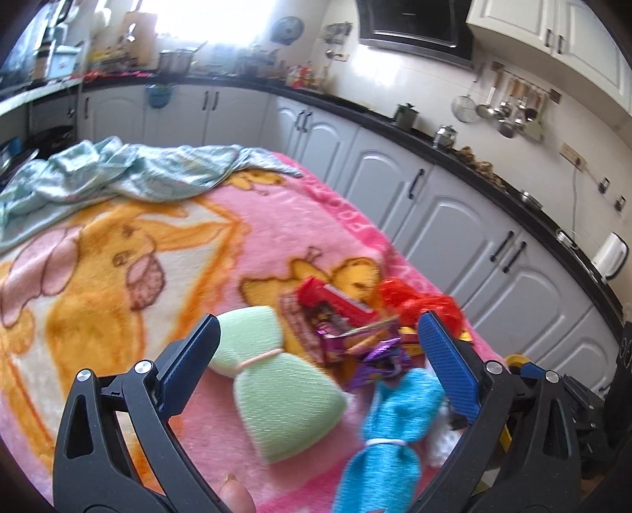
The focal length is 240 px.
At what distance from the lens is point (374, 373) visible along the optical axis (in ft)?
0.628

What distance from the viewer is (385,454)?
0.128 meters

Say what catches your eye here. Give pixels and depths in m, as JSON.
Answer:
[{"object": "blue sponge", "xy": [389, 436], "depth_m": 0.142}, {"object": "pale blue cloth", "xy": [119, 174], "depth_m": 0.303}, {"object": "green sponge", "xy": [277, 385], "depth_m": 0.154}]

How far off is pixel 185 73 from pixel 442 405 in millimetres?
1753

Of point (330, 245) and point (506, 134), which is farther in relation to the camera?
point (506, 134)

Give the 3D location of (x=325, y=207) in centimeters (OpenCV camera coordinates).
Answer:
(1.8, -8.6, 47.7)

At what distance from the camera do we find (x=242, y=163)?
0.511 m

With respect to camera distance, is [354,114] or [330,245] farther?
[354,114]

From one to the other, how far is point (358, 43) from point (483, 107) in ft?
3.730

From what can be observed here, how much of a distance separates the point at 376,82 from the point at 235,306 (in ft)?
5.886

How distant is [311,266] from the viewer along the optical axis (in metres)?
0.324

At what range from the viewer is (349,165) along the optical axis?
3.533 feet

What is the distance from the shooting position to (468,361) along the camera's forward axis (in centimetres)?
7.1

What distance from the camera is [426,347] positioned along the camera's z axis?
10.0 cm

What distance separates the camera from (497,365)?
6.3 centimetres

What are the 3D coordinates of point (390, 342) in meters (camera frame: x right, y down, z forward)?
(0.064, 0.079, 0.193)

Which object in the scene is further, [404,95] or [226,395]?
[404,95]

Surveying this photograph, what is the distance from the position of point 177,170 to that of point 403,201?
797 mm
